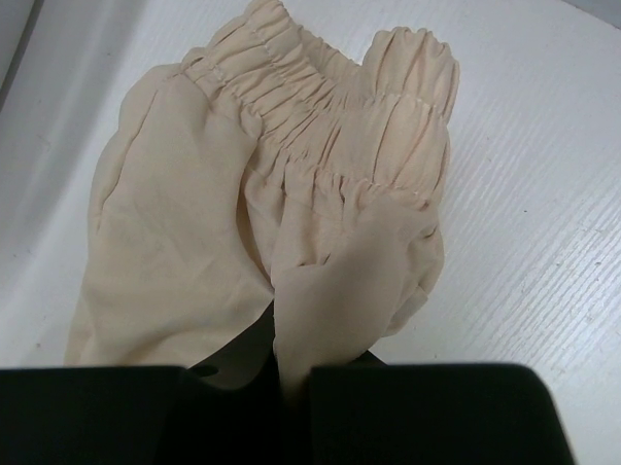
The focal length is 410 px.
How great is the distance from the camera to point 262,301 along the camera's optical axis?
0.478 feet

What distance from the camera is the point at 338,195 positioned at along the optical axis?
0.132m

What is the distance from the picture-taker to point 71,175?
0.220 metres

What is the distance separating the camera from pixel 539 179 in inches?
6.58

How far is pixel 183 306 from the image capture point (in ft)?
0.489

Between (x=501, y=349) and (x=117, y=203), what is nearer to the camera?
(x=117, y=203)

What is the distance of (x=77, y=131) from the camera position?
21.8cm

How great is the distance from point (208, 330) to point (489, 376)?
133 millimetres

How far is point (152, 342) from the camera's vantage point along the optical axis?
0.155m

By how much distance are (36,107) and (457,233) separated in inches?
9.09

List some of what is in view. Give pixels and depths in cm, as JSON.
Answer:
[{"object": "trousers", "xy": [324, 195], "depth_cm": 13.6}]

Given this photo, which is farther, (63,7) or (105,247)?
(63,7)

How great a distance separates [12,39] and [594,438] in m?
0.340

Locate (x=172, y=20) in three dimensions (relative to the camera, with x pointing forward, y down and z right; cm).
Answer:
(20.3, -10.6, -6.9)

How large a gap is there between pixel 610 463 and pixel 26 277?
0.303m

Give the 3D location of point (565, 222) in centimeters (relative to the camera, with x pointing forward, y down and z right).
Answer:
(16.5, -0.4, 10.6)

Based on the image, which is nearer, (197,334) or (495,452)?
(495,452)

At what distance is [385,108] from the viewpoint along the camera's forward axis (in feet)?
0.410
